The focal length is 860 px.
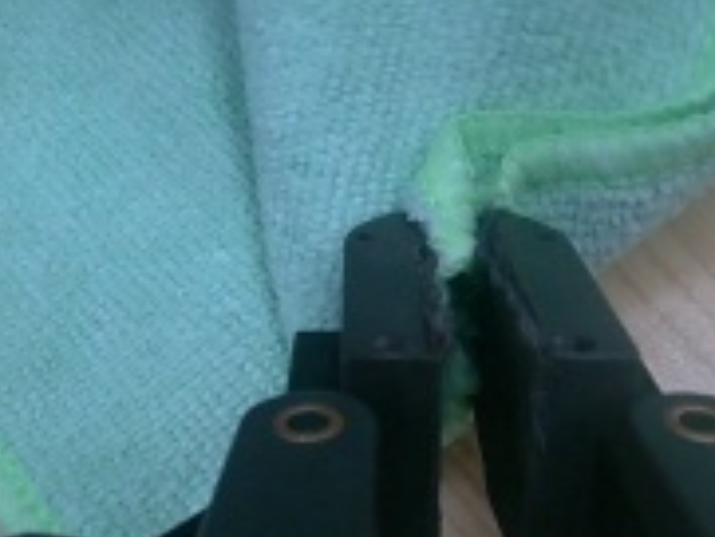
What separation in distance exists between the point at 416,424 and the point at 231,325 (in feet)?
0.13

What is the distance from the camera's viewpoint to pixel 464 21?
109 mm

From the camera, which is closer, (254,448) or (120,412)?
(254,448)

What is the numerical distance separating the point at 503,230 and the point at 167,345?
46 mm

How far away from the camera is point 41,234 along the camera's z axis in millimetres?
125

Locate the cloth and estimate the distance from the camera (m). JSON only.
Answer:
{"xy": [132, 61], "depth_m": 0.141}

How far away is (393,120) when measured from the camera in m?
0.11

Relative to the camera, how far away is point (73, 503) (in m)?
0.10

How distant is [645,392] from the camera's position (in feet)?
0.24

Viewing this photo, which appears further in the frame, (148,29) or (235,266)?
(148,29)

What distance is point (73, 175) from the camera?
130mm

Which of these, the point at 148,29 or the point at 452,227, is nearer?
the point at 452,227

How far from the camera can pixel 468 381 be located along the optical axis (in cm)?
9.3

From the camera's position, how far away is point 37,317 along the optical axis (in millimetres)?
118

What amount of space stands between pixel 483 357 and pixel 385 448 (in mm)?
20

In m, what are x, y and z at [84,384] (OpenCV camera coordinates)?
(-0.035, 0.015, 0.110)

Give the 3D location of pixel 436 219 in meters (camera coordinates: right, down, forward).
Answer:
(0.009, -0.006, 0.097)
